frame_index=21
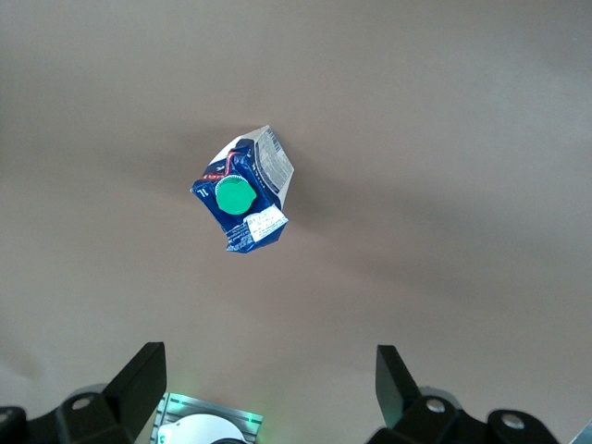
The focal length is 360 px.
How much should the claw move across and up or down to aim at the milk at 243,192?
3.4 cm left; 6.9 cm up
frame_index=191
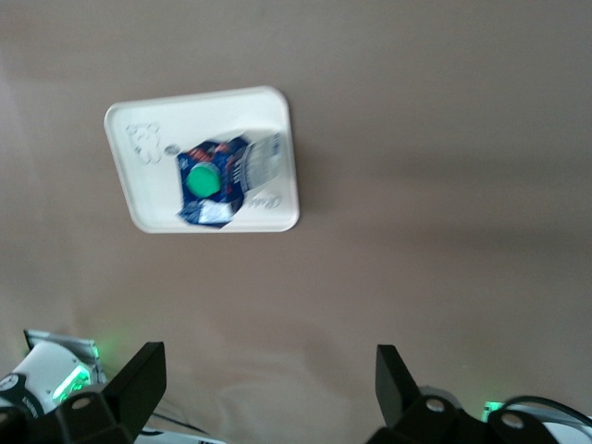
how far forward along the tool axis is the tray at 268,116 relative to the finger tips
38.2 cm
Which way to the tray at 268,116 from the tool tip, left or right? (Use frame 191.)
Left
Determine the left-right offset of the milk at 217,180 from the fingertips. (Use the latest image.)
7.0 cm left
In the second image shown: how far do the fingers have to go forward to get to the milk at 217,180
21.8 cm
